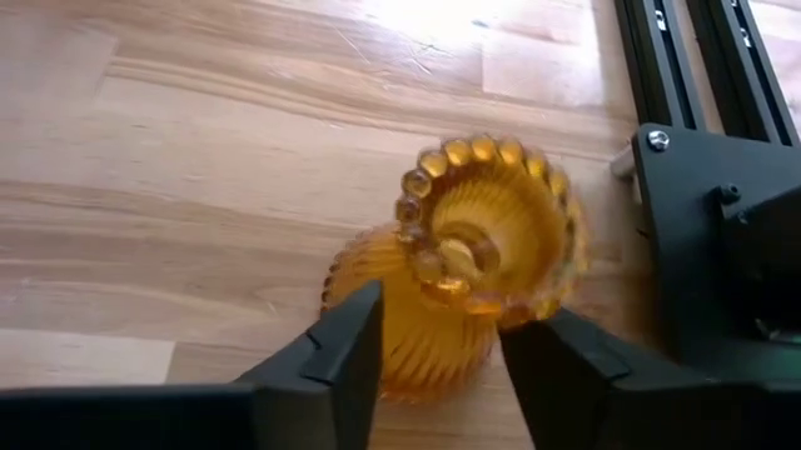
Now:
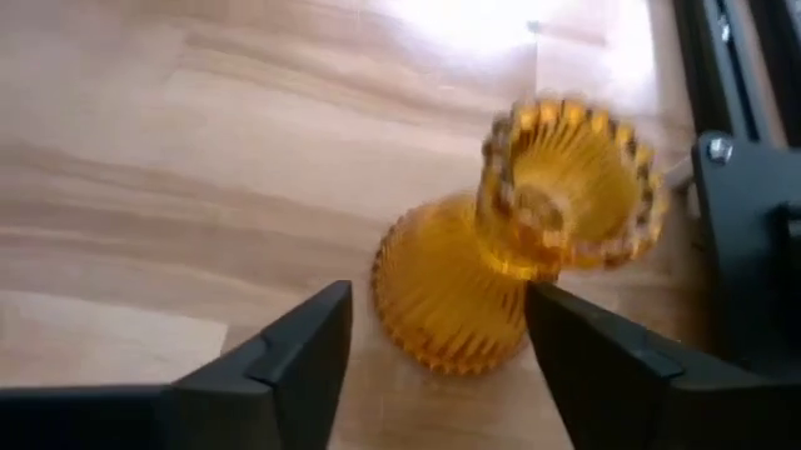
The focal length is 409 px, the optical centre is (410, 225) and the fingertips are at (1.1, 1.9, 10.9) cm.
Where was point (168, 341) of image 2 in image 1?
[111, 364]
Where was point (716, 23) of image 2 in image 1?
[653, 16]
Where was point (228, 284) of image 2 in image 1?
[175, 301]
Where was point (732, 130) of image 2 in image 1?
[671, 119]
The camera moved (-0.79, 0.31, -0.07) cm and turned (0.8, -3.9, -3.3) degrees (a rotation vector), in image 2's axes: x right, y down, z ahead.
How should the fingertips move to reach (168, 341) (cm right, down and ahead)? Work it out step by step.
Same point in image 1: (111, 364)
Lens distortion: small
Without the rotation = (111, 364) rotated by (-0.8, 3.9, 3.3) degrees = (143, 348)
Parallax in x = 143 − 168 = -25 px
Pixels from centre = 143 − 410 = -267 px
Depth = (focal length × move right − pixels from centre × move ahead) / parallax = (409 × (-0.79) − (-267) × (-0.07)) / (-25) = (-323.11 − 18.69) / (-25) = -341.8 / (-25) = 13.7 cm
Right of the camera = (x − centre x) × depth / focal length = (168 − 410) × 13.7 / 409 = -8.1 cm
Down from the camera = (y − centre y) × depth / focal length = (341 − 225) × 13.7 / 409 = 3.9 cm
From the fingertips = (right, down, depth) − fingertips = (-8.1, 3.9, 13.7) − (1.1, 1.9, 10.9) = (-9.2, 2.0, 2.8) cm
Between the fingers? no
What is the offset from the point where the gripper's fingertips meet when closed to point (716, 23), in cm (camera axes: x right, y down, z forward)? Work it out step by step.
Same point in image 1: (653, 16)
Lens distortion: small, but the parallax is too slight for a reliable depth
Depth ≈ 21.1 cm
Right of the camera ≈ 16.0 cm
Down from the camera ≈ -10.6 cm
From the fingertips = (right, down, depth) − fingertips = (16.0, -10.6, 21.1) − (1.1, 1.9, 10.9) = (14.9, -12.5, 10.2) cm
Between the fingers? no
